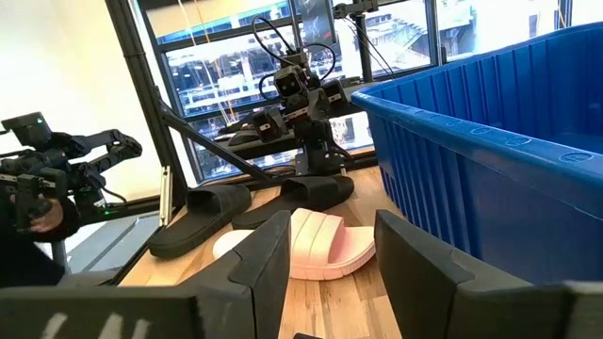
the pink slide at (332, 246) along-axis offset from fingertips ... 0.25 m
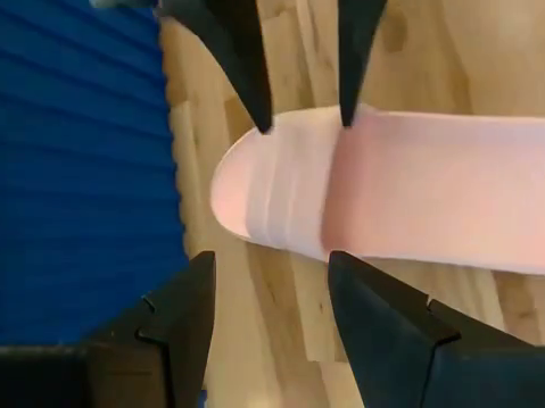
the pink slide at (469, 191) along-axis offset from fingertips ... 0.09 m
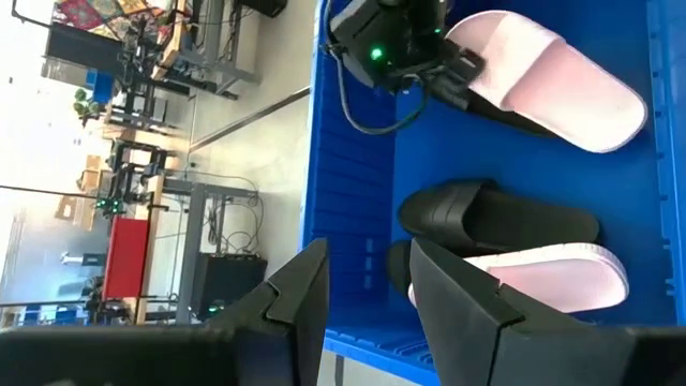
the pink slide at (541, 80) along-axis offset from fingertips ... 0.31 m
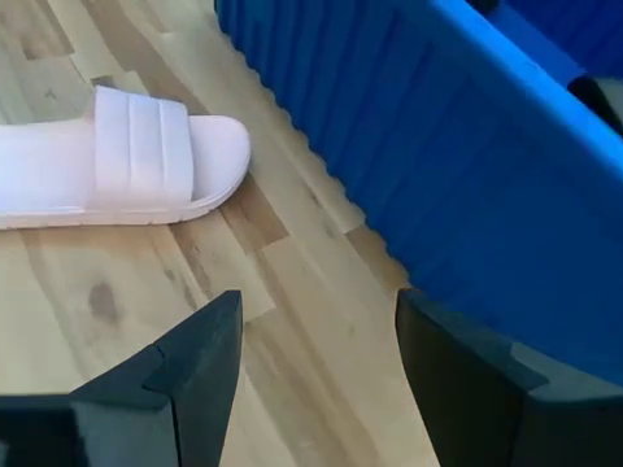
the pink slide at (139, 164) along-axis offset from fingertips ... 0.21 m
